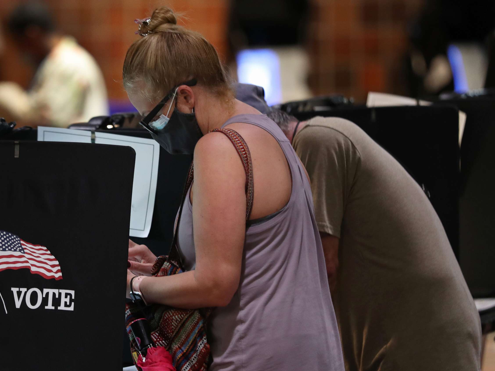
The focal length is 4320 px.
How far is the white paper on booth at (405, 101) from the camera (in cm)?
922.0
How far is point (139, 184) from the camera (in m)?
8.578
